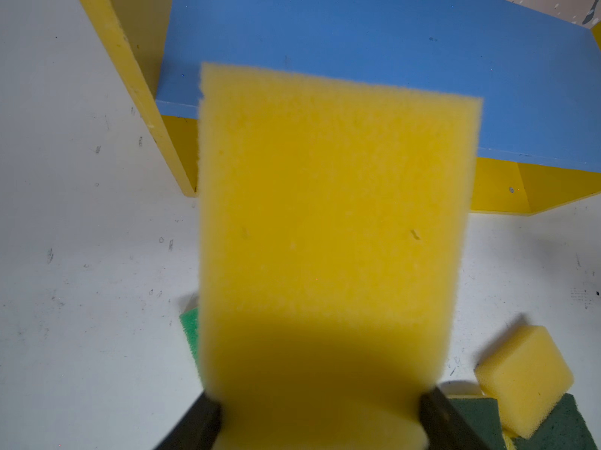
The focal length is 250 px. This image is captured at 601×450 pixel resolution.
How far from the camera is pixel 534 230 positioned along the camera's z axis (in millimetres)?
380

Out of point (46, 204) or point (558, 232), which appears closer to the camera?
point (46, 204)

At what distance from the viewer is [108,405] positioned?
9.06 inches

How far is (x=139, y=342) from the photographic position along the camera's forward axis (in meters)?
0.24

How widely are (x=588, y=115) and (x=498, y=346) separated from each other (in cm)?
27.5

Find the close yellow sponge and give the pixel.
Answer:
(335, 233)

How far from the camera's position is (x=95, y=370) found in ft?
0.77

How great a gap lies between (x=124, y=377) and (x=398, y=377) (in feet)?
0.85

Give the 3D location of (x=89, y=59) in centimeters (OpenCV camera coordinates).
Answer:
(-24.4, -18.1, 31.0)

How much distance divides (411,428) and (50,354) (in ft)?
0.96

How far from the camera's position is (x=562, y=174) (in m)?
0.33

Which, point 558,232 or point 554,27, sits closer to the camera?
point 554,27

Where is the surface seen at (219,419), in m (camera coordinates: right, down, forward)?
(-0.021, 0.048, 0.070)

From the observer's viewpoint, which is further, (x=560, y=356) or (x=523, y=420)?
(x=560, y=356)

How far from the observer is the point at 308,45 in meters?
0.19

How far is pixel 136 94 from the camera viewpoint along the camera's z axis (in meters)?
0.15

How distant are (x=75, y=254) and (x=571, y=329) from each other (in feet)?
2.05

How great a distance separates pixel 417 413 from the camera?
0.07m
